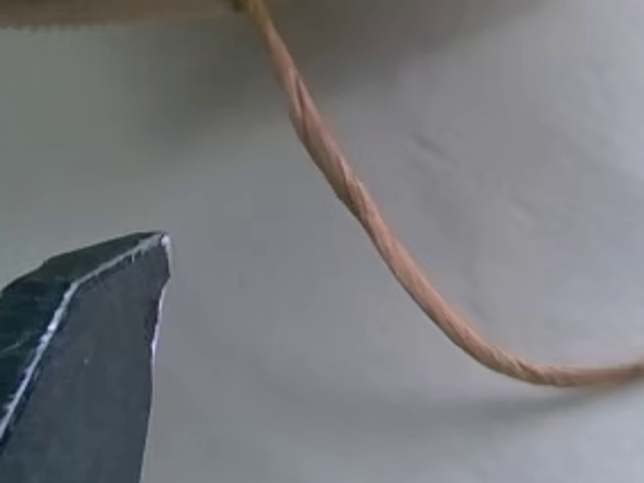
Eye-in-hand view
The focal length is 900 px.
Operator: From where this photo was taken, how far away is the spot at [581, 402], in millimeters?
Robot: 181 mm or so.
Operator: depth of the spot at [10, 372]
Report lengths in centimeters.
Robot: The spot at [10, 372] sits about 7.0 cm away.
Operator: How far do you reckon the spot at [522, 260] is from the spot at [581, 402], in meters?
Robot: Roughly 0.032 m.
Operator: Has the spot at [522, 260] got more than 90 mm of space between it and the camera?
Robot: yep
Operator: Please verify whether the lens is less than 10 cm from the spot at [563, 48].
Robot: nope
